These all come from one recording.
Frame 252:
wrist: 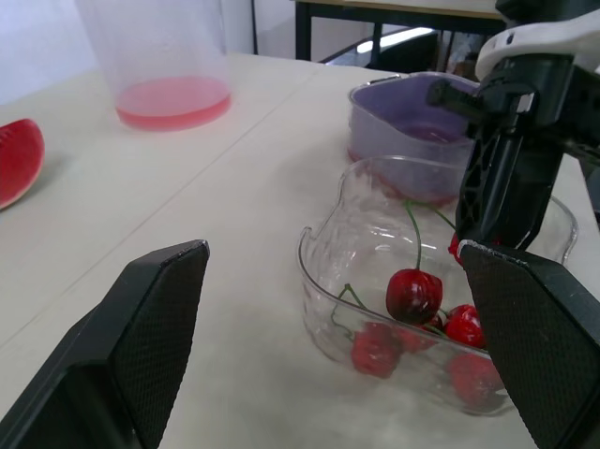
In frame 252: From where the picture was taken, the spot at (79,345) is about 57 mm away.
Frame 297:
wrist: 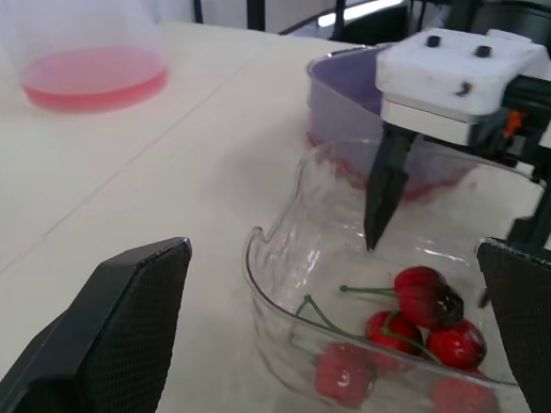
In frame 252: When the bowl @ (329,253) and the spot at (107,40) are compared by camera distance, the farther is the spot at (107,40).
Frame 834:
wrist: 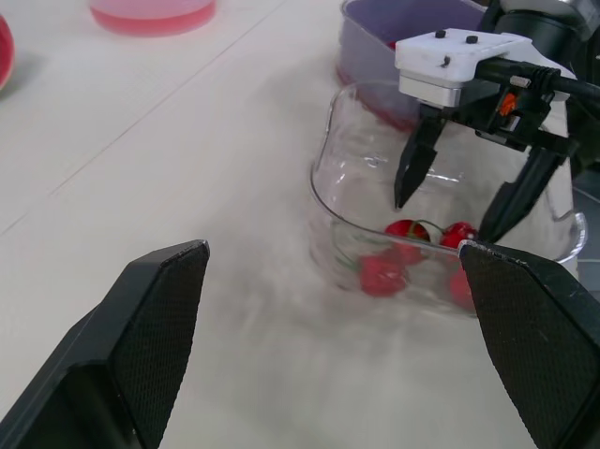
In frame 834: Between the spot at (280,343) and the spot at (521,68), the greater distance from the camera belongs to the spot at (280,343).
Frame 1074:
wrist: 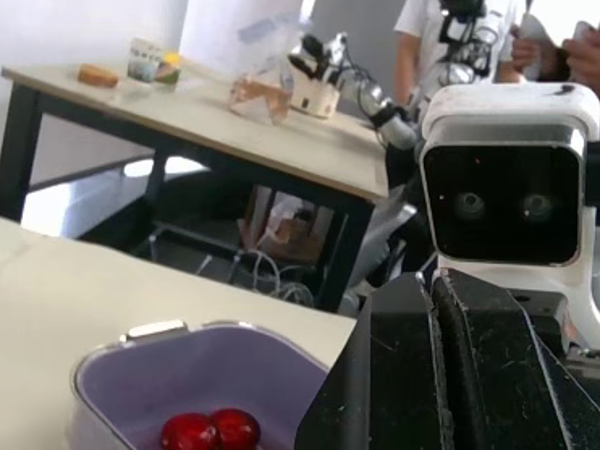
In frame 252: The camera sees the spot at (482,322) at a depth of 89 mm.
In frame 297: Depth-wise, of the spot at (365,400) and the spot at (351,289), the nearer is the spot at (365,400).
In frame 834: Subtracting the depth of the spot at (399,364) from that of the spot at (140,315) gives -149 mm.
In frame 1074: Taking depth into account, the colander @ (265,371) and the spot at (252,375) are 9 mm apart.
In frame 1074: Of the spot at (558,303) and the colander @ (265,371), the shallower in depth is the spot at (558,303).
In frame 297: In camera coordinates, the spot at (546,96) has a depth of 138 mm.
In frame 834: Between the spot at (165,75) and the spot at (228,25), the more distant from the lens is the spot at (228,25).
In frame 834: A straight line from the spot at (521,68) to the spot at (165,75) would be 351 mm long.
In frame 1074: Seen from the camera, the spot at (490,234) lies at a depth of 172 mm.
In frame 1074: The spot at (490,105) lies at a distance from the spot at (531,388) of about 113 mm.
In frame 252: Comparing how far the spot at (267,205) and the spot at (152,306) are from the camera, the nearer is the spot at (152,306).
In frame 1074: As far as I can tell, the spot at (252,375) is 416 mm from the camera.
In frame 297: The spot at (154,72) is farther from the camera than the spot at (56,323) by 441 mm.
